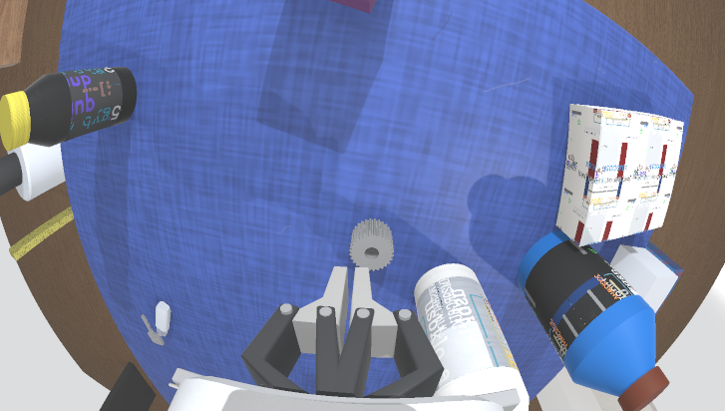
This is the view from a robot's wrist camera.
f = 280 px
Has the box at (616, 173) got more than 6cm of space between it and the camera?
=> Yes
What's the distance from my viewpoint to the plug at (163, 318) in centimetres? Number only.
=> 21.6
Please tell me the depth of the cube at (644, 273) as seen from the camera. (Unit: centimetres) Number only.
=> 14.2
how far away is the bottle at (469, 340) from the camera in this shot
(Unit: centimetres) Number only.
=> 12.4
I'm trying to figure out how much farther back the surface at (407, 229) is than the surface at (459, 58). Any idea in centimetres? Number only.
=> 4.4
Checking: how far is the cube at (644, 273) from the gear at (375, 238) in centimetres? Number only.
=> 23.0
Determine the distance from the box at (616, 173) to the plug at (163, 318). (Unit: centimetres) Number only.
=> 39.3
